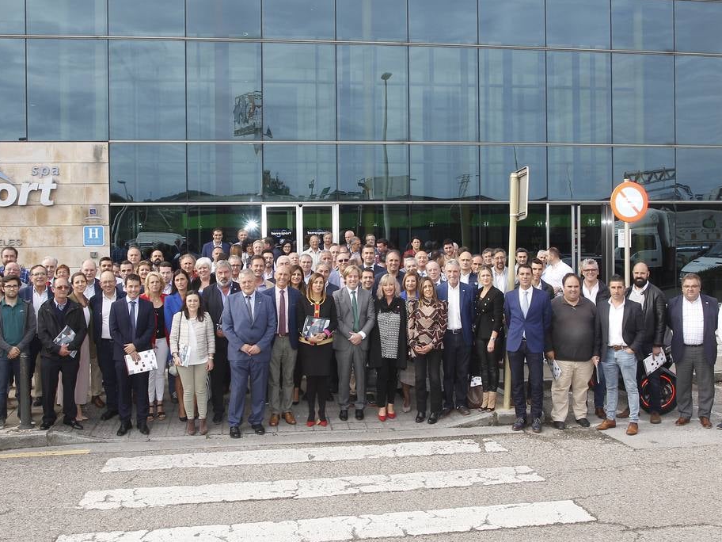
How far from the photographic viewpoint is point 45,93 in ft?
52.5

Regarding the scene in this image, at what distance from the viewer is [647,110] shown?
17.7 meters

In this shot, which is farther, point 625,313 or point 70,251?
point 70,251

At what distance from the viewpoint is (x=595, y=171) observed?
17513mm

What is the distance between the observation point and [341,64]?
16.9m

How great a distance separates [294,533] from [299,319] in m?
3.70

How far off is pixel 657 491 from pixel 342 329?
13.4 feet

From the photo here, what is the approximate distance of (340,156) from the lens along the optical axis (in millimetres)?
16778

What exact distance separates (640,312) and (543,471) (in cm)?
259

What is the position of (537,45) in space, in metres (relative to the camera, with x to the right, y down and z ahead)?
(4.27, -5.46, 17.42)

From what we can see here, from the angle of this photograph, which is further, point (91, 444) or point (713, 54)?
point (713, 54)

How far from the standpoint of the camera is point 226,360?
9.30m

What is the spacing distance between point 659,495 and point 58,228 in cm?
1361

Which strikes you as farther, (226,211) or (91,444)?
(226,211)

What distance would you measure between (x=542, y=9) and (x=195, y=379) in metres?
13.2

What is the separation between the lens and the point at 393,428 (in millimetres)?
8884

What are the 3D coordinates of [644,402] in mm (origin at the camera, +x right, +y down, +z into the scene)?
(3531, 1631, 9110)

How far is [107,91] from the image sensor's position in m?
16.2

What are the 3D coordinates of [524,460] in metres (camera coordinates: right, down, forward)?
(1.64, 1.90, 7.39)

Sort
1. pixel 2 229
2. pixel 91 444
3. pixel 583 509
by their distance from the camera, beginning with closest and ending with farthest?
1. pixel 583 509
2. pixel 91 444
3. pixel 2 229

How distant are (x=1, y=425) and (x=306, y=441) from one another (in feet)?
11.7

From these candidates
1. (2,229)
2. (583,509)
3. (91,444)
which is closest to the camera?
(583,509)

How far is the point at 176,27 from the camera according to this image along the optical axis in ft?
53.7
